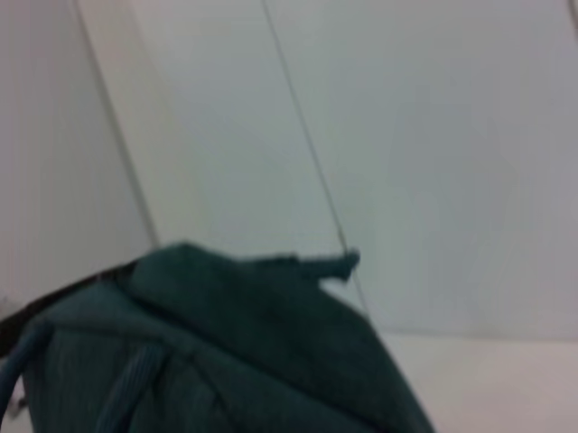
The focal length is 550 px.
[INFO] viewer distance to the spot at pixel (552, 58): 18.5 inches
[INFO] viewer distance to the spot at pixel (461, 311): 25.2 inches
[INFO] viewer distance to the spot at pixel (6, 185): 55.3 inches
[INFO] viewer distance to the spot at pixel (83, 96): 57.8 inches
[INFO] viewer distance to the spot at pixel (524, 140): 20.2 inches
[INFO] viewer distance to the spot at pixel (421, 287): 26.7 inches
